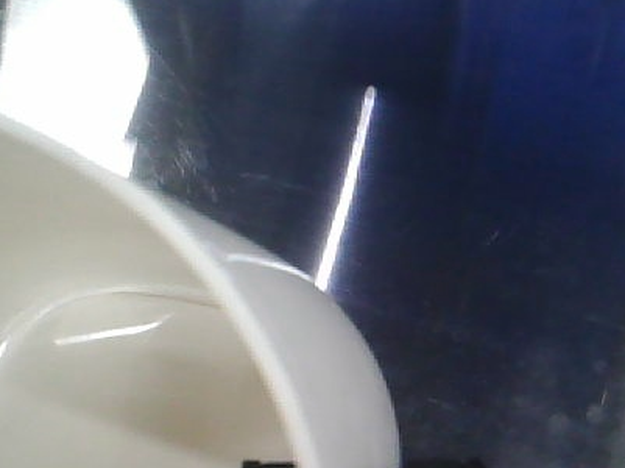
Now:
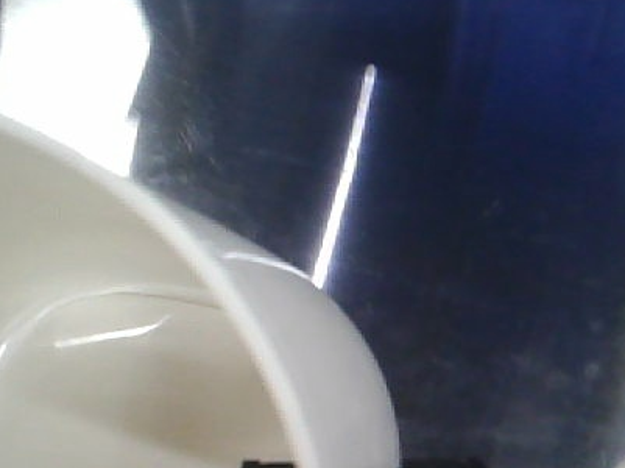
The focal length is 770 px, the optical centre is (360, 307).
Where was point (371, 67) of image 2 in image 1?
[371, 89]
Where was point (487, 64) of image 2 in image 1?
[488, 86]
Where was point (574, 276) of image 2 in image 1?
[576, 312]
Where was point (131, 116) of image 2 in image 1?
[128, 139]
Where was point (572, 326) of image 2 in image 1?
[575, 366]
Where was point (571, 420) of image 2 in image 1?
[573, 465]
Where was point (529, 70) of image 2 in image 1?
[531, 93]
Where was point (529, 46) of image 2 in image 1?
[531, 67]
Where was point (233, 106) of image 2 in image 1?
[228, 129]
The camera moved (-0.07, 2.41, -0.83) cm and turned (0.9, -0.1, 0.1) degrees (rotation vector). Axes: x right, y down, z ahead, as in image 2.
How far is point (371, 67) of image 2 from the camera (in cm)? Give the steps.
Same point in image 1: (371, 89)
Lens distortion: small
With the camera's turn undone = (371, 89) rotated by (-0.9, 0.1, -0.1) degrees = (372, 102)
Shift in y = 102 - 67 = 35 px
Pixels from centre = 102 - 307 = -205 px
Depth = (focal length * move down - pixels from centre * move ahead) / shift = (770 * 2.41 - (-205) * (-0.83)) / 35 = (1855.7 - 170.15) / 35 = 1685.55 / 35 = 48.2 cm
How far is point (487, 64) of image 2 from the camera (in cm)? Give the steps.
Same point in image 1: (488, 86)
Lens distortion: small
With the camera's turn undone = (488, 86) rotated by (-0.9, 0.1, -0.1) degrees = (488, 99)
Shift in y = 99 - 64 = 35 px
Pixels from centre = 99 - 307 = -208 px
Depth = (focal length * move down - pixels from centre * move ahead) / shift = (770 * 2.41 - (-208) * (-0.83)) / 35 = (1855.7 - 172.64) / 35 = 1683.06 / 35 = 48.1 cm
